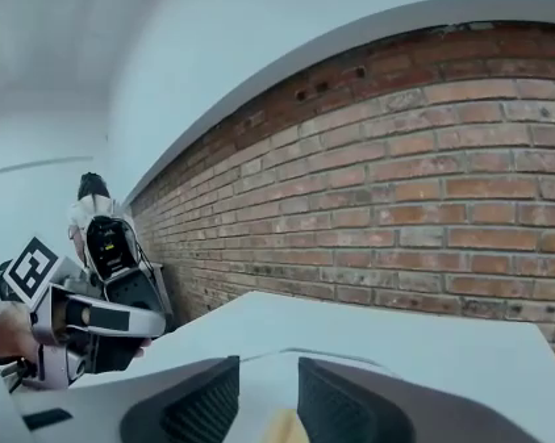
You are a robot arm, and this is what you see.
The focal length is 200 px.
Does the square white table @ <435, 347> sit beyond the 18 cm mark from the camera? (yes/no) yes
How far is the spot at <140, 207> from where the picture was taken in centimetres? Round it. 186 cm
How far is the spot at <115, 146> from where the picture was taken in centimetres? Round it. 180 cm
